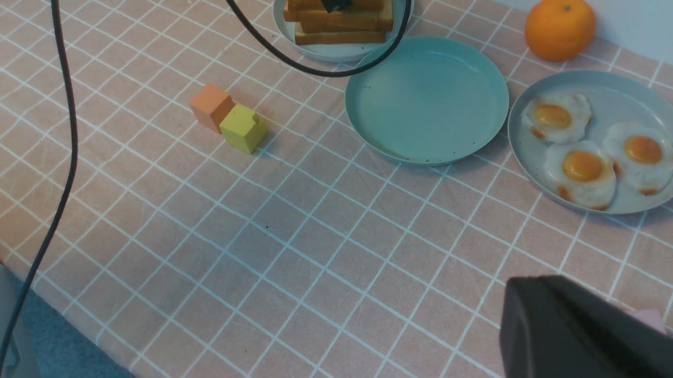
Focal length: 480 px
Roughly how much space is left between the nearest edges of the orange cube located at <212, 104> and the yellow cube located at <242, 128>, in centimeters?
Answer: 1.0 cm.
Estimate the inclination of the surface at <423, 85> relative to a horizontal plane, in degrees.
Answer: 0°.
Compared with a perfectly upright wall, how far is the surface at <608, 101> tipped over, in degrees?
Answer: 89°.
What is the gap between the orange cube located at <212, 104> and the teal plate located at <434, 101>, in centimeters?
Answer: 12.8 cm.
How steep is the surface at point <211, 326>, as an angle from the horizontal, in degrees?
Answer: 0°.
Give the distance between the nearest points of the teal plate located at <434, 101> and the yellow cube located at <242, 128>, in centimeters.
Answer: 9.7 cm.
